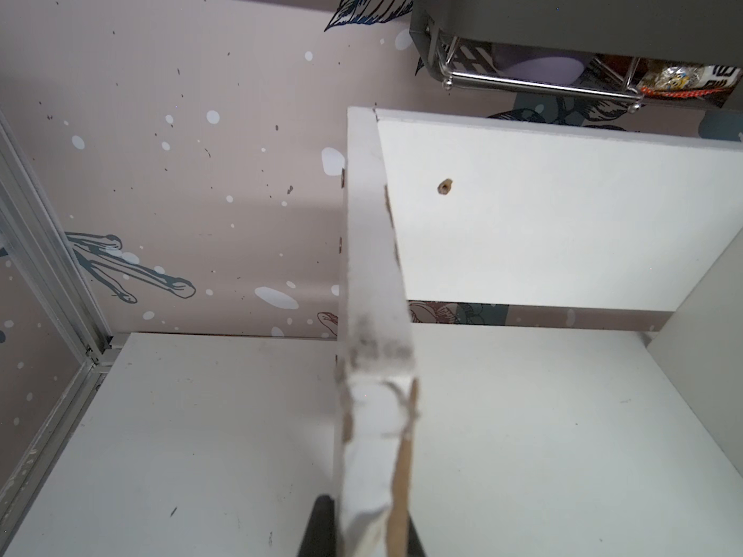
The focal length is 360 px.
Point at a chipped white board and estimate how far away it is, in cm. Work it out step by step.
Location: (579, 218)
Endpoints: (615, 308), (630, 132)
Span in the image = sqrt((630 - 615)**2 + (308 - 132)**2) = 177 px
Physical span ~ 8.4 cm
Distance from the camera = focal length * physical span / span in the image = 360 * 8.4 / 177 = 17.1 cm
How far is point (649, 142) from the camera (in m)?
0.139
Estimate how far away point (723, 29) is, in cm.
20.0
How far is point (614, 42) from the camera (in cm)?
20.3
